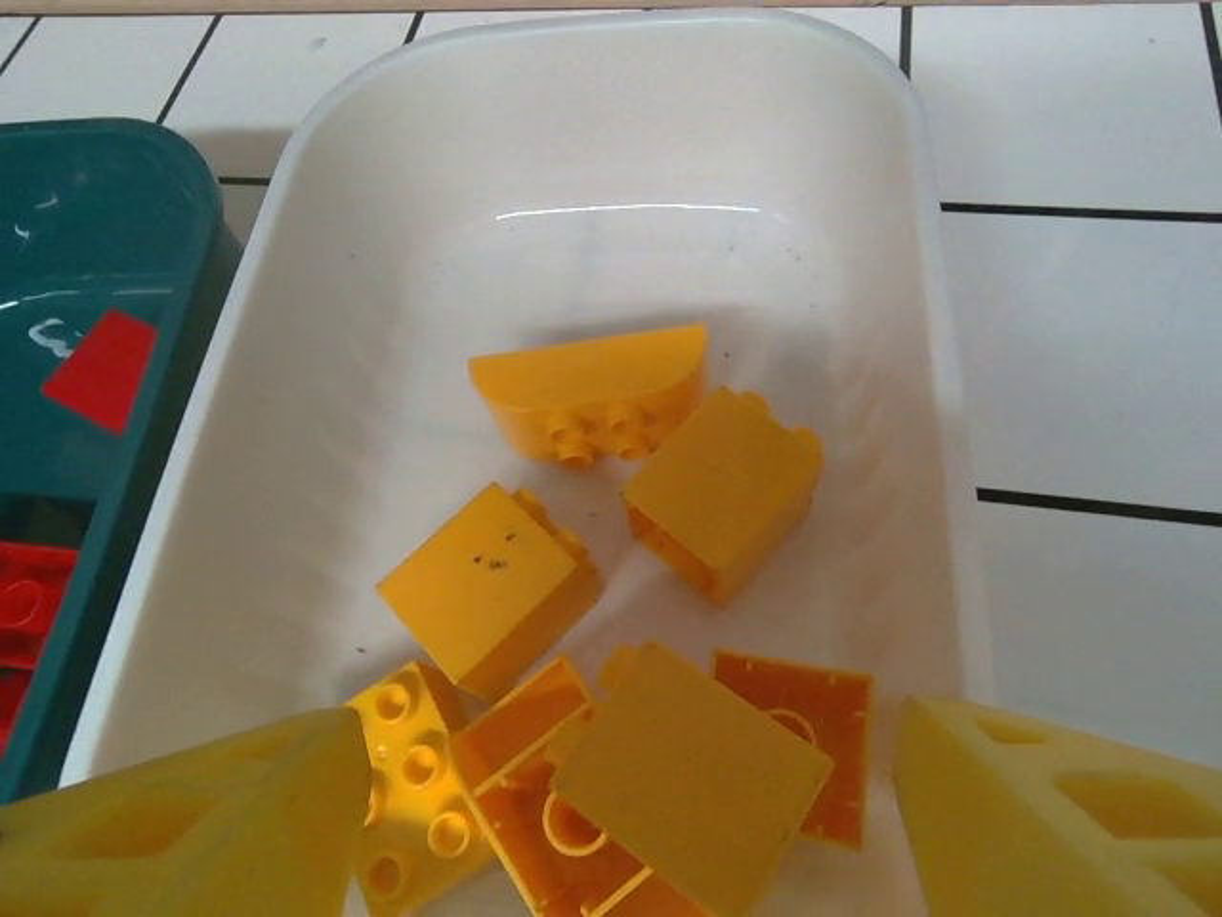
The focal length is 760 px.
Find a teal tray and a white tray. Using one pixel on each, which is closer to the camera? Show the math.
Teal tray: at (96, 230), depth ~ 24.7 cm
White tray: at (917, 289), depth ~ 15.8 cm
Comparison: 15.8 < 24.7
Closer to the camera: white tray
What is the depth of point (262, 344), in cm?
19.2
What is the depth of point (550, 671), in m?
0.164
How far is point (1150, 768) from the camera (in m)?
0.069
